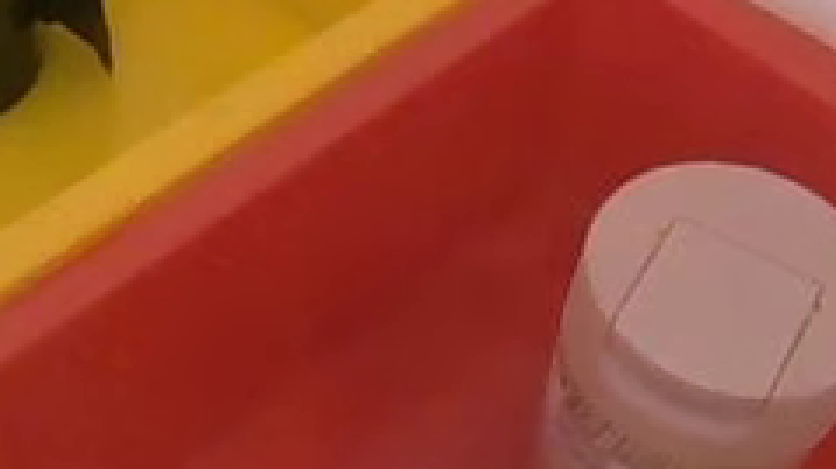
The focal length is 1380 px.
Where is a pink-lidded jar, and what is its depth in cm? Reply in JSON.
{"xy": [732, 302], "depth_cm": 21.8}
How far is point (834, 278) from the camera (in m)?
0.221
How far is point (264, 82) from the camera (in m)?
0.259
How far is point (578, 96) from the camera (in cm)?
30.9
